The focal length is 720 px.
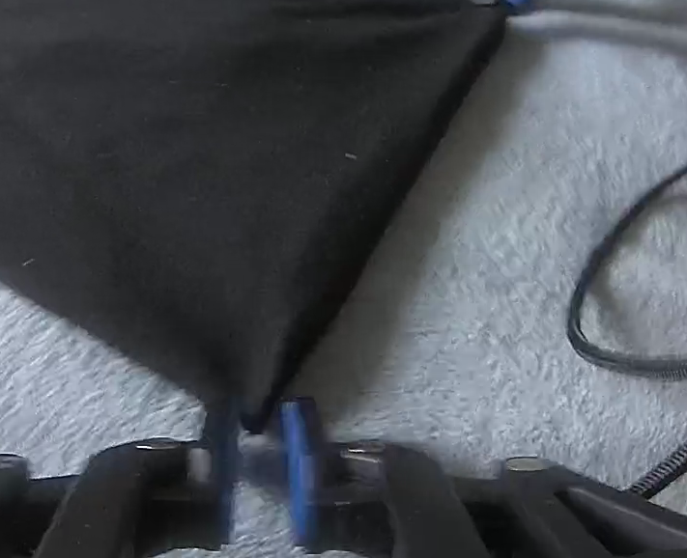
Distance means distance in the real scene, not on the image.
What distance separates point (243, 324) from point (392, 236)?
0.180 feet

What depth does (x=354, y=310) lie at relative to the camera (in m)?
0.188

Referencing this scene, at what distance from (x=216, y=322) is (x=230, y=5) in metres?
0.153

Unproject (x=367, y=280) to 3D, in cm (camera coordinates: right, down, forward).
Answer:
(0.6, 0.0, 19.6)

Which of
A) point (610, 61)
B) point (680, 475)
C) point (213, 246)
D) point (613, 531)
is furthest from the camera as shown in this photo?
point (610, 61)

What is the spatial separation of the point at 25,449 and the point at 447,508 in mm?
110

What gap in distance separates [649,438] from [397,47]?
166mm

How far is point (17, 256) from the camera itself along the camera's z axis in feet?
0.615

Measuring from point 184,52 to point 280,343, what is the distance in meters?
0.129

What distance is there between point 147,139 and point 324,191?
0.059 metres

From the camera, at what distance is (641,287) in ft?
0.656

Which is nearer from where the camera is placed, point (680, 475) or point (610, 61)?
point (680, 475)

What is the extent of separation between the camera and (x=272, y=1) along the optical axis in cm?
27.5

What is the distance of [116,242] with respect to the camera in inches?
7.53

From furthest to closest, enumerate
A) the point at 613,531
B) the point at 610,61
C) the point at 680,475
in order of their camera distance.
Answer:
the point at 610,61
the point at 680,475
the point at 613,531

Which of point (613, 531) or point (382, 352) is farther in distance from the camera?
point (382, 352)

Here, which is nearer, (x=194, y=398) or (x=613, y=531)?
(x=613, y=531)

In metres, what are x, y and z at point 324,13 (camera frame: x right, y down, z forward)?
(-0.006, -0.103, 0.273)

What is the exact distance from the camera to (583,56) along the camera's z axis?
286mm

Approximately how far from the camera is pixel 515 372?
0.583 ft

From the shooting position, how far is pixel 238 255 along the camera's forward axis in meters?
0.191

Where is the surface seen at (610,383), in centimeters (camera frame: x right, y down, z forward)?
(6.8, 2.7, 17.6)

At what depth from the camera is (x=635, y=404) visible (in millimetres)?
172
